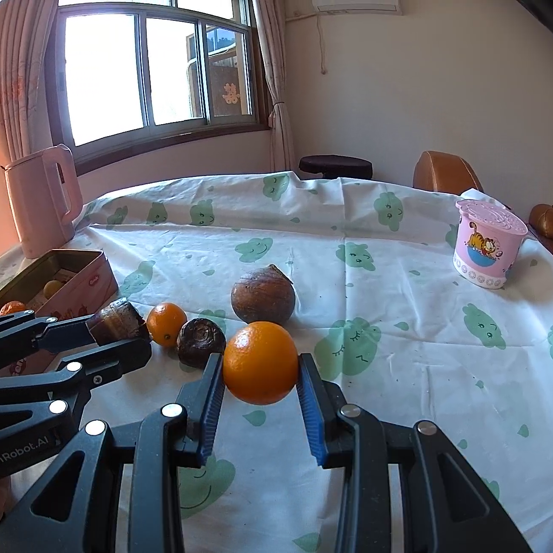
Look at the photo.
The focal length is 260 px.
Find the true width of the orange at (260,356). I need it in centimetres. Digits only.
3.2
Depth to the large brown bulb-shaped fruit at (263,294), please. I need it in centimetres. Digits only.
18.6
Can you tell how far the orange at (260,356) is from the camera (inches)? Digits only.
4.1
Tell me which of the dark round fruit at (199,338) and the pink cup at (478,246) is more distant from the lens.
pink cup
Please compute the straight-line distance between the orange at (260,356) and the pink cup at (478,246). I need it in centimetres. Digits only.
28.0
